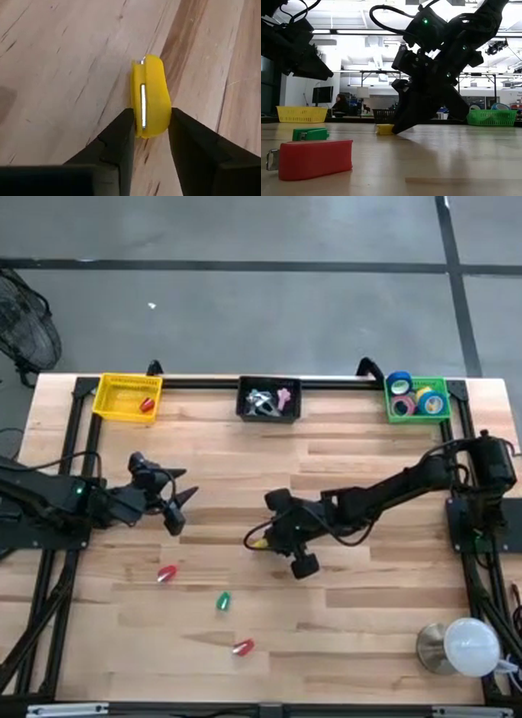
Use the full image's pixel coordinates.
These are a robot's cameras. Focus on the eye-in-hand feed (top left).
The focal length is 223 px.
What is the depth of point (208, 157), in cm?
6.3
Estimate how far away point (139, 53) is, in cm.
12.8
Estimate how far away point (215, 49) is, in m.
0.141
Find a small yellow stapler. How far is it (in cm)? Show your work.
Location: (148, 105)
Opposite edges: (144, 56), (155, 136)
Size in pixels = √((155 − 144)² + (136 − 56)²) = 81 px
Actual size ≈ 3.8 cm
Distance from the camera = focal length × actual size ÷ size in pixels = 223 × 3.8 ÷ 81 = 10.5 cm
